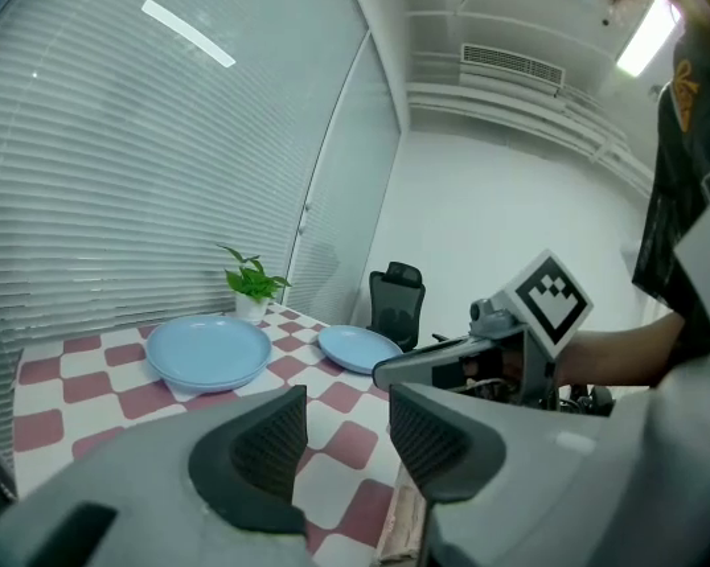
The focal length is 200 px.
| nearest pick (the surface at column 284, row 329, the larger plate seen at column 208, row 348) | The larger plate seen at column 208, row 348. |
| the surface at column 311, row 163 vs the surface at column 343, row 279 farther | The surface at column 343, row 279. |
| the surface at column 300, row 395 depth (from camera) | 8.2 cm. |
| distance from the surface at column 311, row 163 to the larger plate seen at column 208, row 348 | 81.5 cm. |
